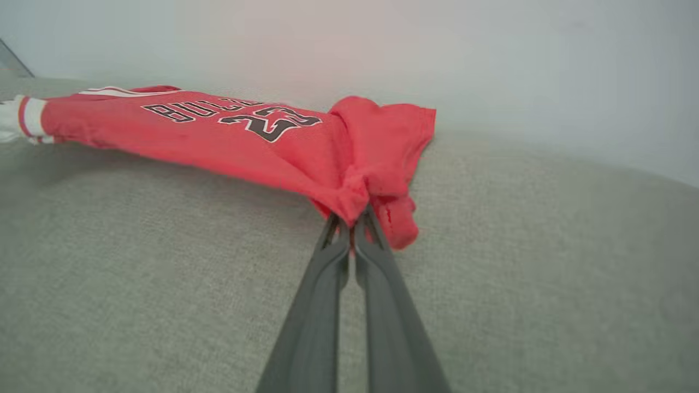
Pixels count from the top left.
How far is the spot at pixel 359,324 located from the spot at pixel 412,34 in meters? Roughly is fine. 0.34
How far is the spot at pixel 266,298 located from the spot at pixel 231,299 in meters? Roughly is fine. 0.02
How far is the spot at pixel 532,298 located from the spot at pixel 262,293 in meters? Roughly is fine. 0.17
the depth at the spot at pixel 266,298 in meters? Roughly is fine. 0.16
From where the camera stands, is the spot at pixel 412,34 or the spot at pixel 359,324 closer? spot at pixel 359,324
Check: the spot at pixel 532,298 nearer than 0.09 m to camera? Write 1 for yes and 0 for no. 0
